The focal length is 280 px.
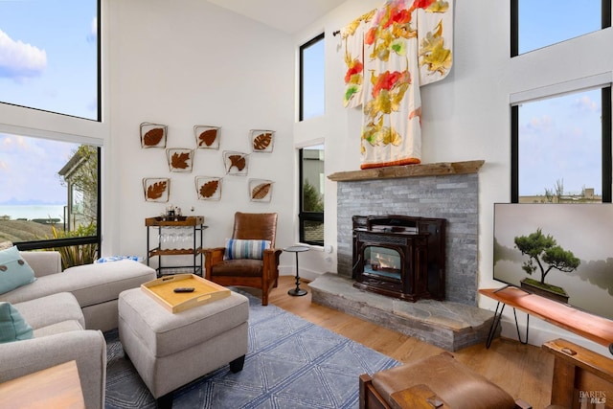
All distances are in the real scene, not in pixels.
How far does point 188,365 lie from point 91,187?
9.54ft

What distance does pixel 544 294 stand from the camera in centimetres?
185

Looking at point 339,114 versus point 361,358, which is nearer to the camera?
point 361,358

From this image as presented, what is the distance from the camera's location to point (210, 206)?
405cm

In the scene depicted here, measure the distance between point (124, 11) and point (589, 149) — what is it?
16.9 ft

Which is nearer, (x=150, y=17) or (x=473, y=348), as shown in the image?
(x=473, y=348)

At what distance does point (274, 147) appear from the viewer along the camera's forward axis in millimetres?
4410

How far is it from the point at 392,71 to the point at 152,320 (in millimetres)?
3151

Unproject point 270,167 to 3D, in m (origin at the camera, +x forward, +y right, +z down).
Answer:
(4.39, -0.57, -0.59)

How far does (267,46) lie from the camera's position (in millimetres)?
4398

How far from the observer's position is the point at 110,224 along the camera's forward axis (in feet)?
11.4

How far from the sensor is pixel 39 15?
3.04 meters

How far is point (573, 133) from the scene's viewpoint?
2.22m

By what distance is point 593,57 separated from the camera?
2.03m

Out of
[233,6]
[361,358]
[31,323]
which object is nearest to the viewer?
[31,323]

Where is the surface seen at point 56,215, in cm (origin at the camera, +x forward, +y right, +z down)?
(321, -288, 13)

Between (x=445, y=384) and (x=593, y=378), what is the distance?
0.67 meters

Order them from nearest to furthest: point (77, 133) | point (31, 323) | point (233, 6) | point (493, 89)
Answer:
point (31, 323)
point (493, 89)
point (77, 133)
point (233, 6)

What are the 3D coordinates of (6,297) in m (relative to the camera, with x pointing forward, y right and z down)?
(1.94, -2.10, 0.65)

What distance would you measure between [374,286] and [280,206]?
2036mm

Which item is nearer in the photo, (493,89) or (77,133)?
(493,89)

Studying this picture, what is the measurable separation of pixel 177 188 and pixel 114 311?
6.18ft

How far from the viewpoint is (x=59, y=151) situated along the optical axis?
3215 mm
